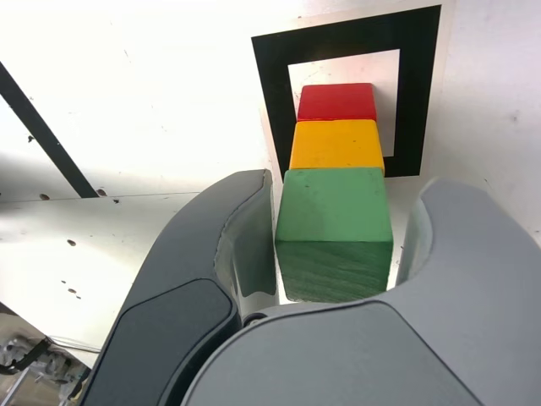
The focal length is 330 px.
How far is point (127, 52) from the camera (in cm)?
19.9
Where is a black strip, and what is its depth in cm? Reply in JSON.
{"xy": [15, 97], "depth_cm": 23.5}
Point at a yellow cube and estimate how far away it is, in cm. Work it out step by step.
Position in the image: (339, 143)
Opposite edges: (293, 143), (379, 146)
Size in pixels = √((379 - 293)² + (146 - 143)²) = 86 px
Real size ≈ 3.7 cm
Depth = focal length · real size / size in pixels = 330 · 3.7 / 86 = 14.2 cm
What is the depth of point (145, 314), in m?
0.07
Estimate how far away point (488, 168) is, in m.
0.22
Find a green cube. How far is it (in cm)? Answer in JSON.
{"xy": [333, 232], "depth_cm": 10.6}
